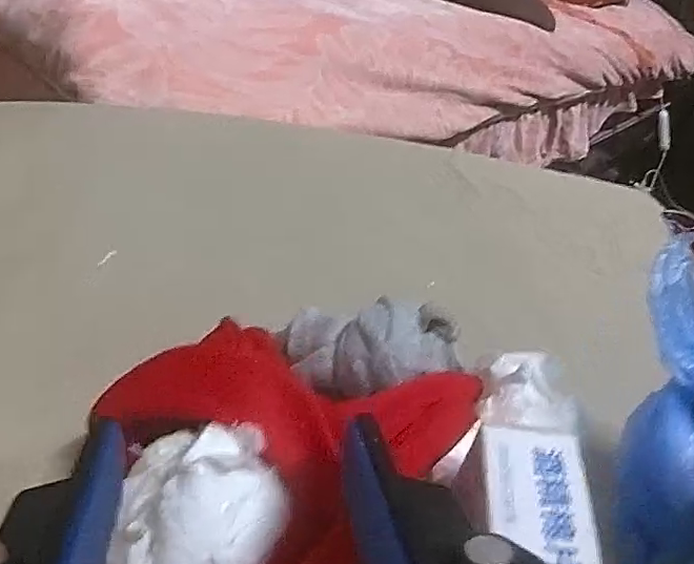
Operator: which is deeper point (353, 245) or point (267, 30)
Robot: point (267, 30)
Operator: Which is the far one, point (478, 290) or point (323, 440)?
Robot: point (478, 290)
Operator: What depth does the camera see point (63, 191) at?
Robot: roughly 34.5 centimeters
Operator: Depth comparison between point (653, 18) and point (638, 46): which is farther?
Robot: point (653, 18)
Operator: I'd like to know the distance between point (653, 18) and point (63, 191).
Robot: roughly 187.3 centimeters
